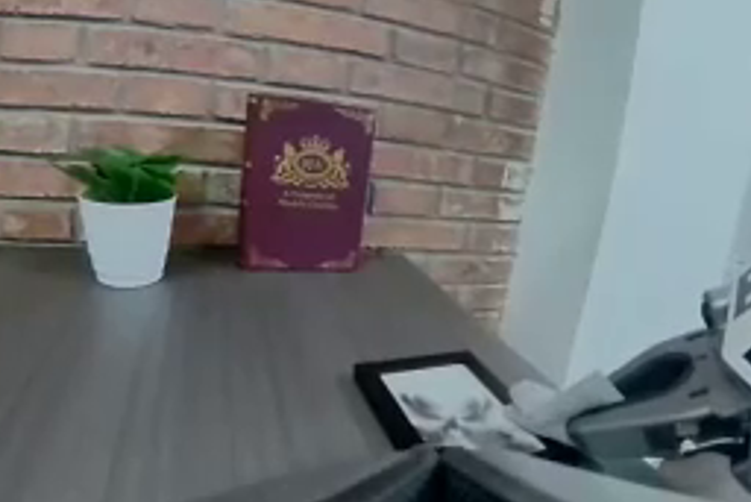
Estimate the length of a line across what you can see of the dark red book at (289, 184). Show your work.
Real size ≈ 16.2 cm
Opposite edges: (241, 181), (367, 189)
Size in pixels = √((367 - 241)² + (189 - 181)²) = 126 px
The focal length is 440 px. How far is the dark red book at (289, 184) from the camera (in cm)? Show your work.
Distance = focal length × real size / size in pixels = 440 × 16.2 / 126 = 56.6 cm
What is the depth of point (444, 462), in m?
0.095
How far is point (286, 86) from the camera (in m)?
0.593
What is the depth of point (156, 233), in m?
0.444
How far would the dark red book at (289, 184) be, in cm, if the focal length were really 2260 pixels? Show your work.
Distance = focal length × real size / size in pixels = 2260 × 16.2 / 126 = 290.6 cm
